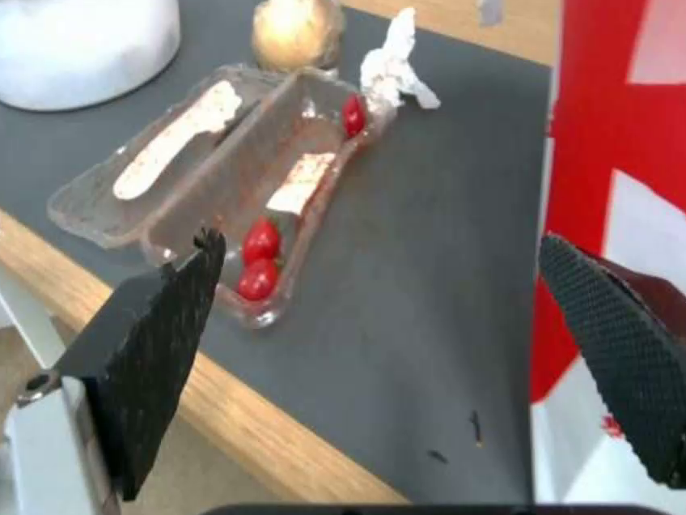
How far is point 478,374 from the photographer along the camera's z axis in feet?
0.768

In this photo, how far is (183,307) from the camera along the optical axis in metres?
0.097

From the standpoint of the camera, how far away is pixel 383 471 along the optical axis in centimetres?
20.9

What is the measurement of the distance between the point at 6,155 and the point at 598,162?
446mm

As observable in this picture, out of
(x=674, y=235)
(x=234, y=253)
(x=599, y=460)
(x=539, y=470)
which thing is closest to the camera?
(x=674, y=235)

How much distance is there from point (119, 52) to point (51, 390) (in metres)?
0.374

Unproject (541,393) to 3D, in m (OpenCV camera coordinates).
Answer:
(0.096, 0.049, 0.188)

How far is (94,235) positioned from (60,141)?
0.117 m

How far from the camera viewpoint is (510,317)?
10.04 inches

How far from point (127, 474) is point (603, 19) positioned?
167mm

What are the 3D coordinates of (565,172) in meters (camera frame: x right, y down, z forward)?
(0.092, -0.026, 0.159)

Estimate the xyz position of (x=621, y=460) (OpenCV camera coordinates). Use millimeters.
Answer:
(104, 57, 143)

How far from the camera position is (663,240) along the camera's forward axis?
114mm

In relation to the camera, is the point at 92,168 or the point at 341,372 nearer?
the point at 341,372

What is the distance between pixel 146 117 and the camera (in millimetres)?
384

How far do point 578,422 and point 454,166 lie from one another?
0.694 ft

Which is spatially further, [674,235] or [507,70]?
[507,70]

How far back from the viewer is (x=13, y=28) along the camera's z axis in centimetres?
32.3

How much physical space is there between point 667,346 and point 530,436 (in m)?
0.157

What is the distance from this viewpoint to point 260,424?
8.82 inches

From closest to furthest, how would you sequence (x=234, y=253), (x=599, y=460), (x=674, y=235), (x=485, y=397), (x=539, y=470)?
1. (x=674, y=235)
2. (x=599, y=460)
3. (x=539, y=470)
4. (x=485, y=397)
5. (x=234, y=253)

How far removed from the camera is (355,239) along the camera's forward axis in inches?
11.61

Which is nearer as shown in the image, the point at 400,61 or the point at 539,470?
the point at 539,470
